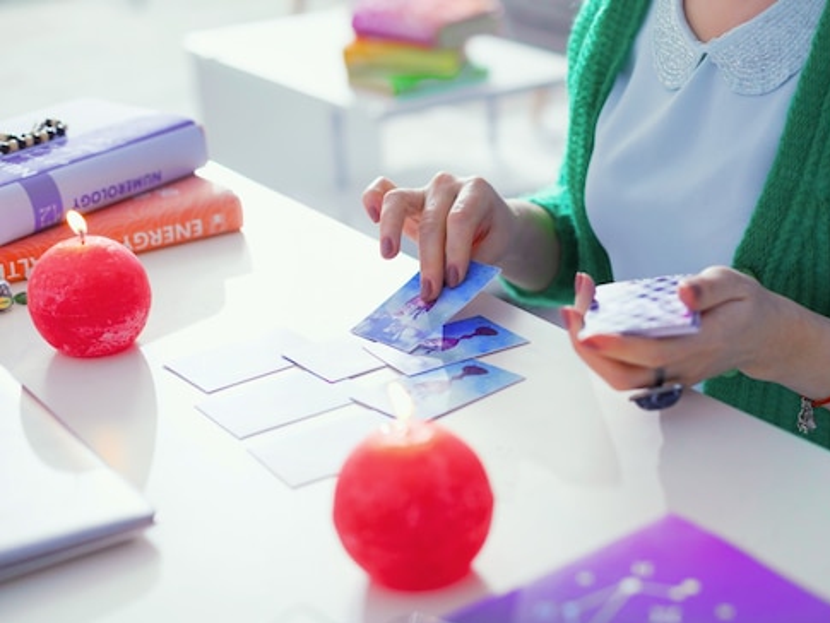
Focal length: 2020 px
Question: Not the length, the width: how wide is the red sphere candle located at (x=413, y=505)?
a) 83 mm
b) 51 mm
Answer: a

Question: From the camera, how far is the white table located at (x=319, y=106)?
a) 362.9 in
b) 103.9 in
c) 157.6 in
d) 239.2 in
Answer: b

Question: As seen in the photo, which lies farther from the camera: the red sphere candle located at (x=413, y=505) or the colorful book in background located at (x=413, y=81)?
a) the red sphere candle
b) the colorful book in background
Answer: b

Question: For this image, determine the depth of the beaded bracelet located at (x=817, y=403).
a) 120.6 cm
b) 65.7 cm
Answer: a

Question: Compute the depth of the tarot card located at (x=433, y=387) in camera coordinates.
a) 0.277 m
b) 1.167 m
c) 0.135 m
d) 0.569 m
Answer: b

